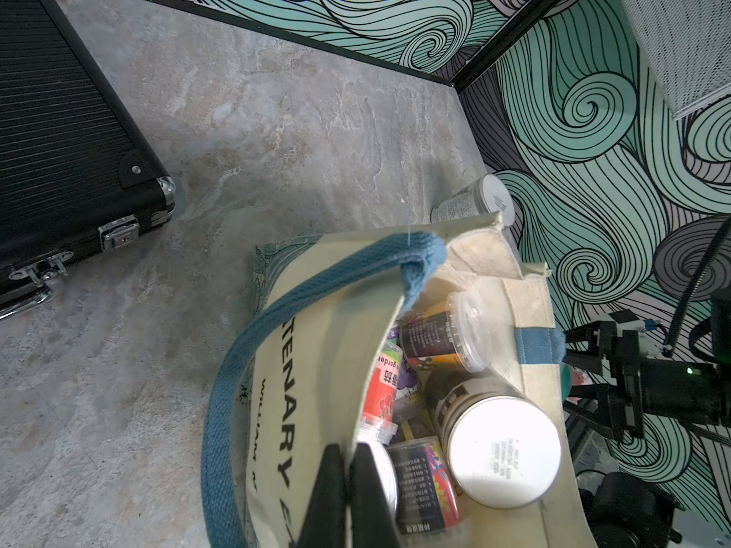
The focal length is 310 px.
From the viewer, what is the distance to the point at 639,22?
1.661 ft

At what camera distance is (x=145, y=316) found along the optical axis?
258 mm

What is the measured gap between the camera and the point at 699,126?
536 mm

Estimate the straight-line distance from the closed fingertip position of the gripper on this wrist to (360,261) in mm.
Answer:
60

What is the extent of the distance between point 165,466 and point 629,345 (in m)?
0.48

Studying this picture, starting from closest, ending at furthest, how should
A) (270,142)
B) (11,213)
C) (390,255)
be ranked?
(390,255), (11,213), (270,142)

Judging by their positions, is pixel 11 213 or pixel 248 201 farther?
pixel 248 201

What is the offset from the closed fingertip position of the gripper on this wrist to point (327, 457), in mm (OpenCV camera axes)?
(-4, -4, -10)

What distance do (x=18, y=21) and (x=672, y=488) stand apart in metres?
1.14

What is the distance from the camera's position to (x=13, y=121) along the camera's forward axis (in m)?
0.19

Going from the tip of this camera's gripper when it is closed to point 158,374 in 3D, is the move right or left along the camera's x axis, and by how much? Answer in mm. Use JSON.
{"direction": "left", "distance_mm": 172}

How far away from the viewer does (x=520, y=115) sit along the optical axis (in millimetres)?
713

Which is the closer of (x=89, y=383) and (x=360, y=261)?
(x=360, y=261)

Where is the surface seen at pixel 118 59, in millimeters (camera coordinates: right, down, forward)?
(-261, -212, 308)

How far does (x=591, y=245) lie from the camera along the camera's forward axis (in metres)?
0.67

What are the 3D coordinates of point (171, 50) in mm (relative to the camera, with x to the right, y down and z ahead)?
(-227, -244, 346)

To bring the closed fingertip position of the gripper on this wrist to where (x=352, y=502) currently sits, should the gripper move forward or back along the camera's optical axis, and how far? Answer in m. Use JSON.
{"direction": "back", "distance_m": 0.022}

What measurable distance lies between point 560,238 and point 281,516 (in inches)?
30.45

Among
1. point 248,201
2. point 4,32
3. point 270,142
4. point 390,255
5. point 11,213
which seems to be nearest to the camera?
point 390,255

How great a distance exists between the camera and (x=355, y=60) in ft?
1.85

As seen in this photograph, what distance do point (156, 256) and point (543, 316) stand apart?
36.0 cm

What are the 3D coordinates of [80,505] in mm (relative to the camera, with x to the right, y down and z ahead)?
(-204, 155, 202)

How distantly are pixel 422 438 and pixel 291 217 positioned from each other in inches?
10.57

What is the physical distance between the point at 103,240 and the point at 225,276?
106mm

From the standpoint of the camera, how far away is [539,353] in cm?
29.3

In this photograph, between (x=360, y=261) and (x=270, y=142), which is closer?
(x=360, y=261)

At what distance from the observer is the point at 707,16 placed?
0.46 meters
